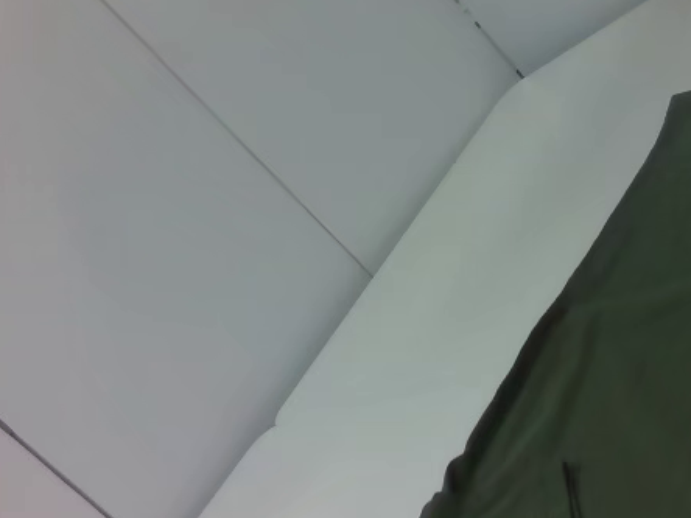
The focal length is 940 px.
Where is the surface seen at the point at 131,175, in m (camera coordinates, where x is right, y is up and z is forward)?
(-0.219, 0.086, 0.969)

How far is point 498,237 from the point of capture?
2.791 feet

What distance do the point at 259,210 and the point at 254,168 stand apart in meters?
0.05

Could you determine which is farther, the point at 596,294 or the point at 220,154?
the point at 220,154

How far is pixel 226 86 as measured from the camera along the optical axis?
3.434 feet

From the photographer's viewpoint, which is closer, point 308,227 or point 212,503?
point 212,503

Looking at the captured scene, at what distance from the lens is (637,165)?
2.381 feet

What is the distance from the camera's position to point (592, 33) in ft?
3.79

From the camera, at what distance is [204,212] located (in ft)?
3.29

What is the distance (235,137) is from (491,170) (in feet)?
0.93

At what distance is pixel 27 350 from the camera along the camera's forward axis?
2.890 feet

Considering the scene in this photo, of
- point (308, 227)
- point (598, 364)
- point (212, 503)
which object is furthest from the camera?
point (308, 227)

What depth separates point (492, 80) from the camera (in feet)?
4.12

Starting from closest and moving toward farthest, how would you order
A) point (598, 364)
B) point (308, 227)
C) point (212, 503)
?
point (598, 364), point (212, 503), point (308, 227)

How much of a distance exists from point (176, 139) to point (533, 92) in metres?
0.44

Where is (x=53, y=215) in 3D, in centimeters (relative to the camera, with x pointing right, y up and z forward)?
(-28.1, 4.2, 91.9)

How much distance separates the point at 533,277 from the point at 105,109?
489 mm

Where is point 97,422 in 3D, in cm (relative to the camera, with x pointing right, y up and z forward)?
(-23.3, -15.3, 89.9)

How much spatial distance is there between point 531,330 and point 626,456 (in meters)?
0.17

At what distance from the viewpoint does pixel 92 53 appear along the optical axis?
97.0 centimetres

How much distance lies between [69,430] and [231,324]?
7.67 inches

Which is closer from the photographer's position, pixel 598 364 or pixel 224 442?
pixel 598 364

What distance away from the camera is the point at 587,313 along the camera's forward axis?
60.1cm
